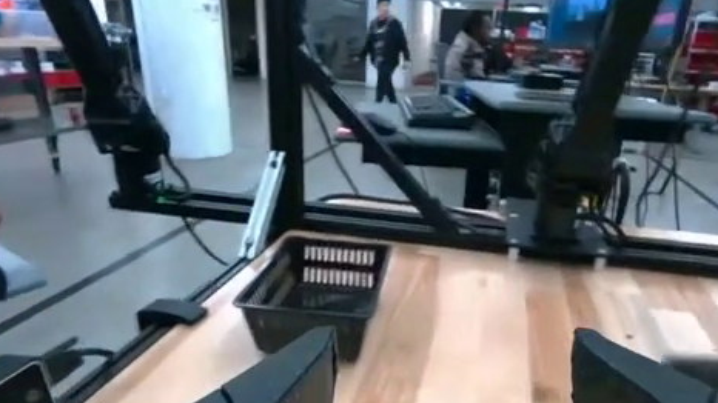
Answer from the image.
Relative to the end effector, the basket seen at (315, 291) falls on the left.
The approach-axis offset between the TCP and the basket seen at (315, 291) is 15 in.
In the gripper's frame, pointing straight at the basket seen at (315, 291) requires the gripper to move down.
